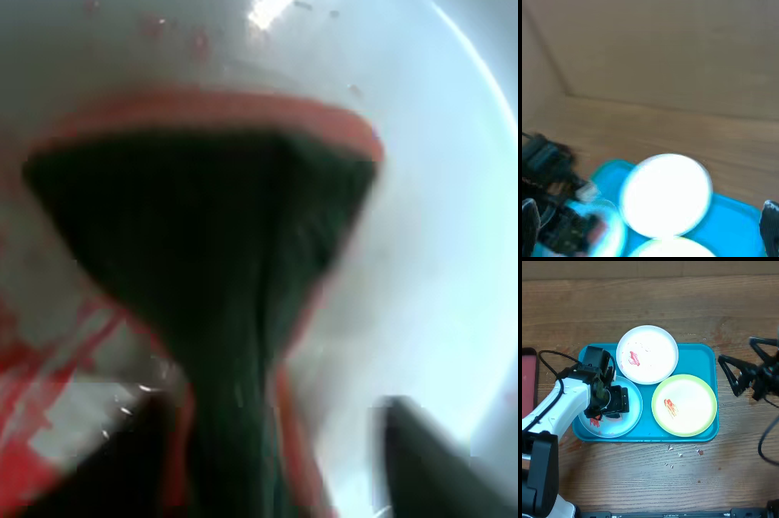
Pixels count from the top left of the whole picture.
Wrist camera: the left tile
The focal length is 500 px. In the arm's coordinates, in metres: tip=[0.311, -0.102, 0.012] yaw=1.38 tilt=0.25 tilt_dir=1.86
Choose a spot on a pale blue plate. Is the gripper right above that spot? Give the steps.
Pale blue plate: pixel (489, 196)
Where the gripper would land: (270, 419)
Gap right in the picture: about 0.049 m
Gap up in the picture: about 0.039 m
Picture right, in the arm's axes = (cos(yaw), sin(yaw)) = (cos(1.38), sin(1.38)) = (0.190, 0.982)
Picture up, in the arm's axes = (-sin(yaw), cos(yaw)) = (-0.982, 0.190)
Move = gap right * picture right + gap up * picture up = 0.049 * (0.190, 0.982) + 0.039 * (-0.982, 0.190) = (-0.029, 0.056) m
Target = tip + move = (0.311, -0.102) + (-0.029, 0.056) = (0.282, -0.046) m
Distance to move = sqrt((-0.029)^2 + 0.056^2) = 0.063 m
Lined up (within 0.02 m)? 0.063 >= 0.02, so no
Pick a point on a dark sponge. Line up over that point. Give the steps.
Dark sponge: pixel (204, 257)
Where the gripper would land: (270, 419)
Gap right in the picture: about -0.011 m
Gap up in the picture: about 0.038 m
Picture right, in the arm's axes = (cos(yaw), sin(yaw)) = (cos(1.38), sin(1.38)) = (0.190, 0.982)
Picture up, in the arm's axes = (-sin(yaw), cos(yaw)) = (-0.982, 0.190)
Move = gap right * picture right + gap up * picture up = -0.011 * (0.190, 0.982) + 0.038 * (-0.982, 0.190) = (-0.039, -0.004) m
Target = tip + move = (0.311, -0.102) + (-0.039, -0.004) = (0.272, -0.106) m
Distance to move = sqrt((-0.039)^2 + (-0.004)^2) = 0.039 m
Already lined up (within 0.02 m)? 0.039 >= 0.02, so no
